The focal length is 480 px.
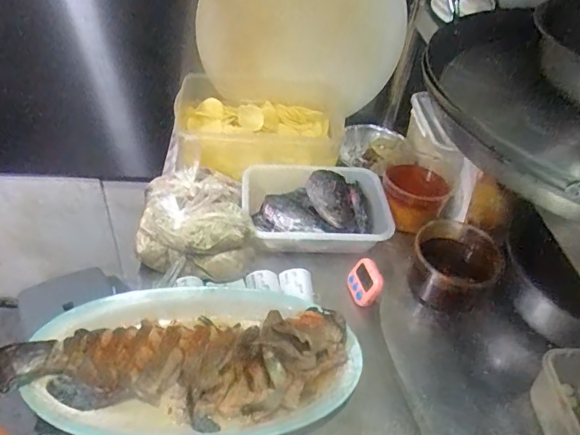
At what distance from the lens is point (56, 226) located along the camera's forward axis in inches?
52.91

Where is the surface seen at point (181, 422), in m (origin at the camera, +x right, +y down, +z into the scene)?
(-0.131, 0.248, 0.571)

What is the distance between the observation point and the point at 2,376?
0.536 meters

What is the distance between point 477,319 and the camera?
0.727 meters

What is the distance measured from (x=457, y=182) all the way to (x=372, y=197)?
0.155m

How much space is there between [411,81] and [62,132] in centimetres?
91.7

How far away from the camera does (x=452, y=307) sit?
0.738m

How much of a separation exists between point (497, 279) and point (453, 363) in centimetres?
14.1

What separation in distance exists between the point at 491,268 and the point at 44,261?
1.218 m

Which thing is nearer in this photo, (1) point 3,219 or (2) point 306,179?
(2) point 306,179

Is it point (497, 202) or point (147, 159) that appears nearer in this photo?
point (497, 202)

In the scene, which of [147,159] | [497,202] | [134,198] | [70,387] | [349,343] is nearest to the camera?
[70,387]

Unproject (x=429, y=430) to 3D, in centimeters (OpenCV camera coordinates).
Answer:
(17.8, 27.0, 60.6)

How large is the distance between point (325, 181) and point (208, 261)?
0.808 ft

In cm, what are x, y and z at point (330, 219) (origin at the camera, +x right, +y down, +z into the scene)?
(6.7, 0.3, 79.5)

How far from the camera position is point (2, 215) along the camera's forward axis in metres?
1.324

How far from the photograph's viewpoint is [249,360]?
0.606 m

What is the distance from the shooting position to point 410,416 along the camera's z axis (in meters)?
0.618

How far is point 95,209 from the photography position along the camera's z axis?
1.310 meters

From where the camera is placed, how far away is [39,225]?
133.9 cm

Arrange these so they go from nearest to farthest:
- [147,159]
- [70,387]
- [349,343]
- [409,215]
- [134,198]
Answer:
[70,387], [349,343], [409,215], [134,198], [147,159]

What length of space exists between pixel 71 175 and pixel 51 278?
34.1 centimetres

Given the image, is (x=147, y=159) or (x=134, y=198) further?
(x=147, y=159)
